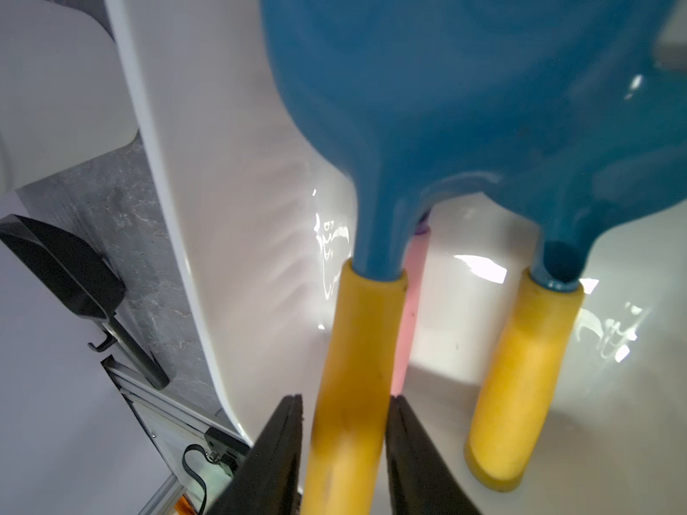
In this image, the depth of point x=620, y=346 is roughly 4 inches.
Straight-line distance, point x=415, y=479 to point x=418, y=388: 4 inches.
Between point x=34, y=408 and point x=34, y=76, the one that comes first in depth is point x=34, y=76.
